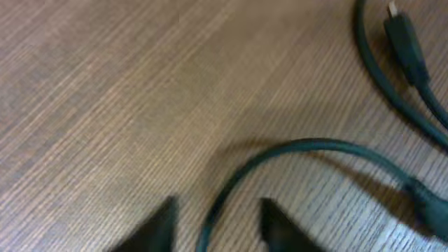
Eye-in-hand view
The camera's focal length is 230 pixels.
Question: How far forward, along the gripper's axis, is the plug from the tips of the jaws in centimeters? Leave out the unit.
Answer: 6.8

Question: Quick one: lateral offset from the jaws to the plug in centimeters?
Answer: right by 10.3

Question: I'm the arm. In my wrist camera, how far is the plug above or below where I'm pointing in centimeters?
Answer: up by 6.5

